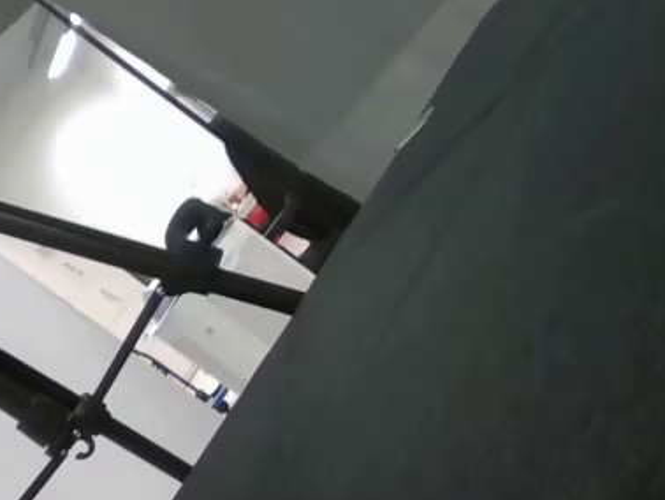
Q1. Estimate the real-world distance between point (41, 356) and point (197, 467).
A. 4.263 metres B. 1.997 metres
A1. B

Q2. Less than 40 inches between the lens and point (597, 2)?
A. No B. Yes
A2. B

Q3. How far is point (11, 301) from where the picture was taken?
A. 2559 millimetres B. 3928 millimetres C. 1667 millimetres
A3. A

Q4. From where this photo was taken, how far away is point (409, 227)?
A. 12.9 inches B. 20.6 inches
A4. B

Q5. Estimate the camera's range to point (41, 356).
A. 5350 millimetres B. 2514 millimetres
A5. B

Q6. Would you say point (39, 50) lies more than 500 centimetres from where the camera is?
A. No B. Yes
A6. B

